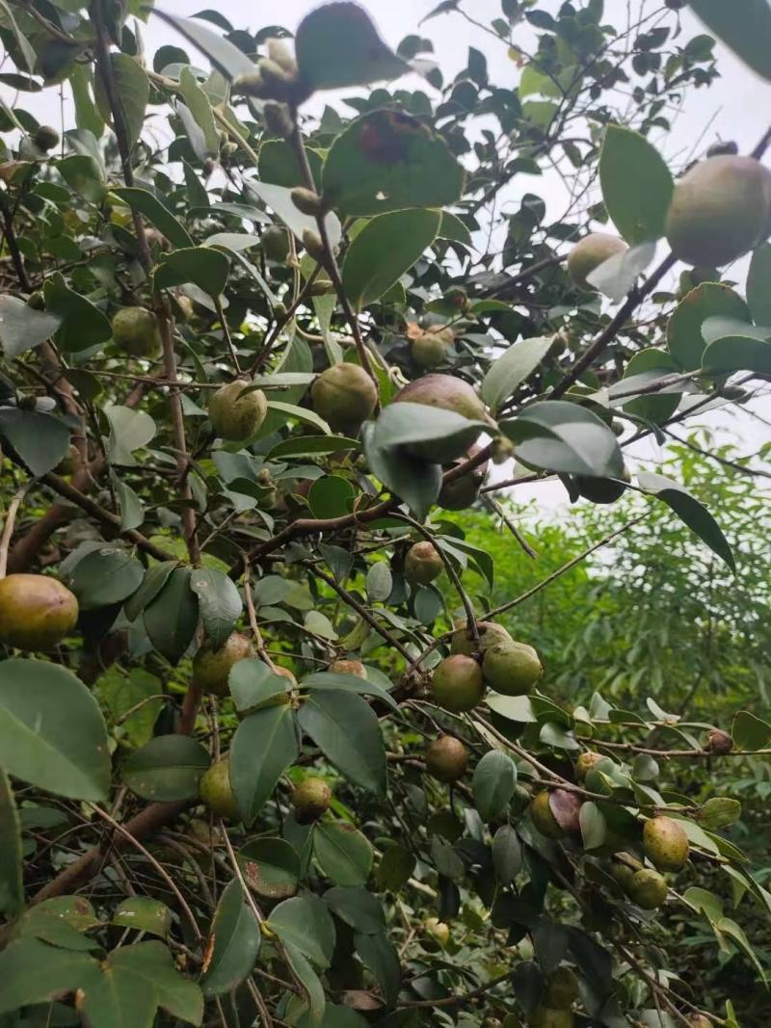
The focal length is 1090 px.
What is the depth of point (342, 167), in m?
0.415
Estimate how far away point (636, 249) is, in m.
0.432
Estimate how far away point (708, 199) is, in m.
0.404
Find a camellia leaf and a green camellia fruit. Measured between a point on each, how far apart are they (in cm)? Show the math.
Camellia leaf: pixel (389, 167), depth: about 41.3 cm
Green camellia fruit: pixel (445, 401), depth: about 44.7 cm
Gap in the image plane: about 8.8 cm
Depth gap = 44.7 - 41.3 = 3.4 cm
Straight-line distance = sqrt(gap in the image plane^2 + depth gap^2) = sqrt(8.8^2 + 3.4^2) = 9.4 cm
